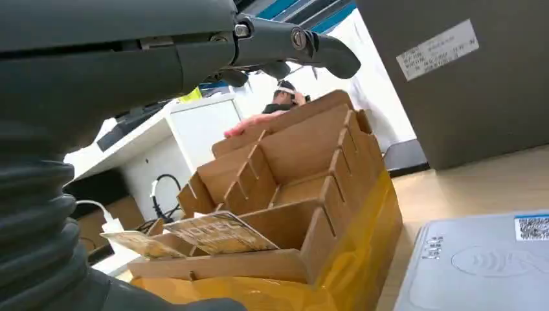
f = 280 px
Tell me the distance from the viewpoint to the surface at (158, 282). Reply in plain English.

From where the picture was taken, the surface at (158, 282) is about 21.9cm away.

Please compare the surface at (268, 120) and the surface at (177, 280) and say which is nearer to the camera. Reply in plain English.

Of the surface at (268, 120) and the surface at (177, 280), nearest the camera position is the surface at (177, 280).

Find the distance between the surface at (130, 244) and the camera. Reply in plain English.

The surface at (130, 244) is at a depth of 20.1cm.

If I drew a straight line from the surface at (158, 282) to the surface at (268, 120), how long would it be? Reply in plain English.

Measured in 3D, the distance from the surface at (158, 282) to the surface at (268, 120) is 17.9cm.

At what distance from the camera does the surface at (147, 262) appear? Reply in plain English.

From the look of it, the surface at (147, 262) is 21.9cm from the camera.

